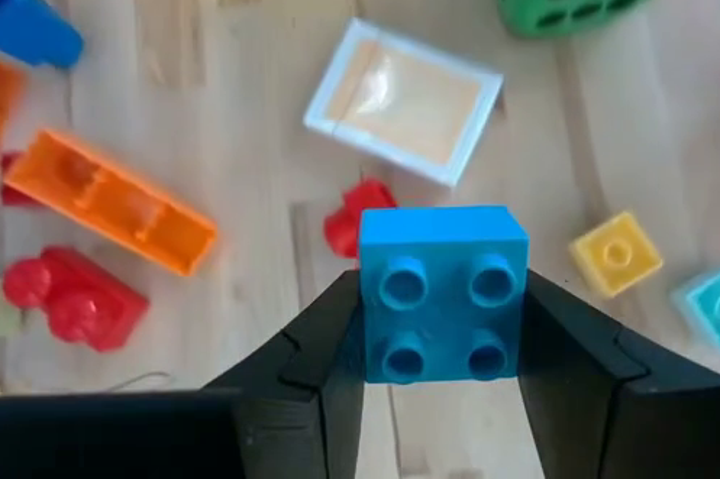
is the blue block thinner than 2 inches across
Answer: Yes.
What's the depth to the blue block?
Answer: 3.5 inches, roughly.
